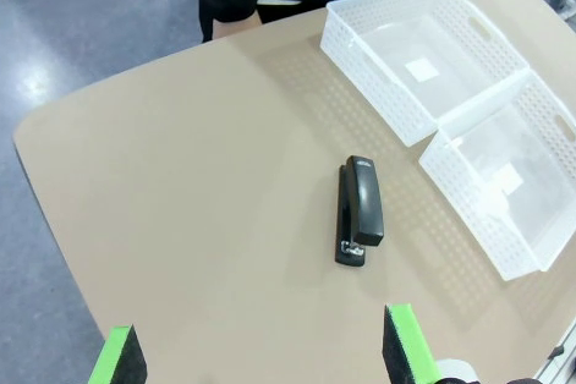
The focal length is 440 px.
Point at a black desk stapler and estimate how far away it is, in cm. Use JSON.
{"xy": [361, 217], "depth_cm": 42.1}
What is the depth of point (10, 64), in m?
1.64
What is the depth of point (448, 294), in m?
0.46
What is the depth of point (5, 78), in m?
1.60
